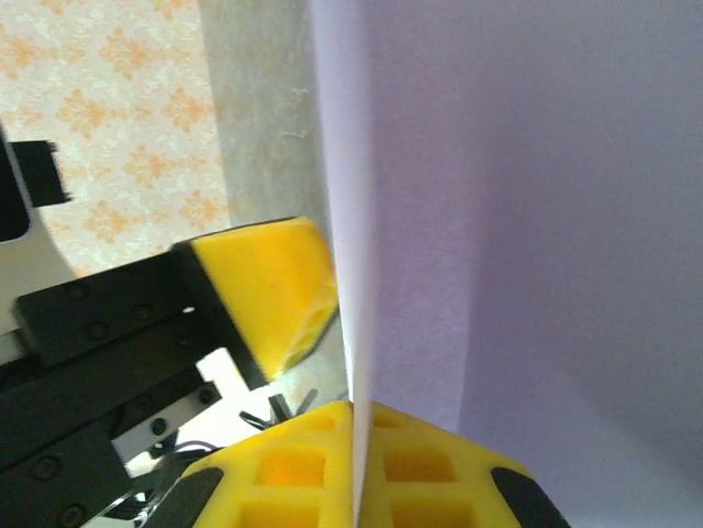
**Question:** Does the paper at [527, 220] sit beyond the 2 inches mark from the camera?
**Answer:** yes

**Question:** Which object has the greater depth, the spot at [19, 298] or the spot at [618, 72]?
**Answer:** Probably the spot at [19, 298].

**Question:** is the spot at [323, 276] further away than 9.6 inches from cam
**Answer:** no

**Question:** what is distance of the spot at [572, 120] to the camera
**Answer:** The camera is 3.4 inches from the spot at [572, 120].

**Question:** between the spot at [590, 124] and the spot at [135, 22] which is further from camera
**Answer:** The spot at [135, 22], it's more distant.

